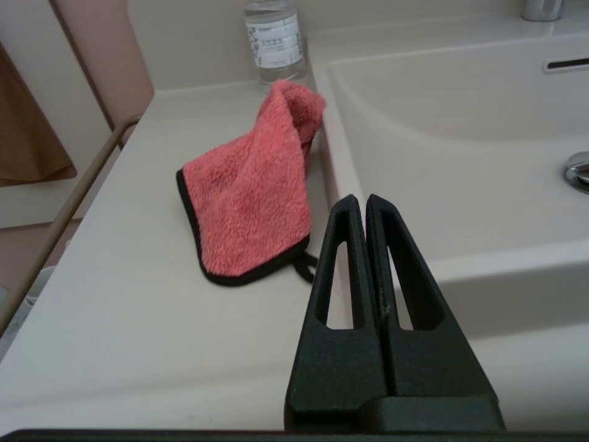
Pixel (267, 276) lies at roughly 28.2 cm from the camera.
Pixel (511, 212) lies at roughly 37.2 cm from the camera.
Pixel (221, 305) lies at roughly 27.0 cm from the camera.
Pixel (459, 191) lies at roughly 40.7 cm from the camera.
